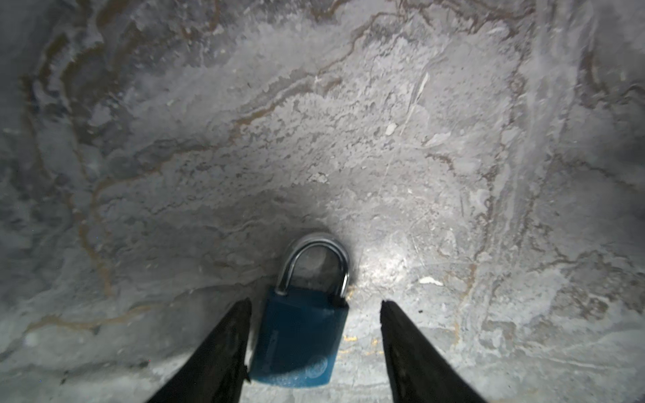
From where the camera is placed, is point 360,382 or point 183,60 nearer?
point 183,60

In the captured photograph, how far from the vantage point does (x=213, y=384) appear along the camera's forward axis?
61 millimetres

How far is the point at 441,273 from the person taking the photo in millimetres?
121

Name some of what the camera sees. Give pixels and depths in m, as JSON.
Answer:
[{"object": "small blue padlock", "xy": [297, 342], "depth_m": 0.094}]

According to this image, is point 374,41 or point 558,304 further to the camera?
point 558,304

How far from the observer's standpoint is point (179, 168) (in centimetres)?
9.1

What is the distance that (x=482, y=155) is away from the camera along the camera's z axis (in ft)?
0.39

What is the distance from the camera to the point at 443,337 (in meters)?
0.13

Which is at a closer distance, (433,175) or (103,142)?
(103,142)

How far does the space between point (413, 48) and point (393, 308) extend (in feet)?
0.35

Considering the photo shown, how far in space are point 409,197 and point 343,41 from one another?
74 millimetres

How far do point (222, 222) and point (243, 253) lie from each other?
0.61 inches

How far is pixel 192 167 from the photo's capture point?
0.301ft

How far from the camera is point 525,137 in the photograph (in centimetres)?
12.3

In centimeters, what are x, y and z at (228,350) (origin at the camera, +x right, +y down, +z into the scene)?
(-2.8, 4.8, 7.1)

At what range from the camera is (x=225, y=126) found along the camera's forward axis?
0.304 feet

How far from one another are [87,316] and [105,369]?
23 millimetres

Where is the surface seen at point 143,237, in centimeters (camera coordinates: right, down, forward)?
(-7.0, 1.8, 9.1)
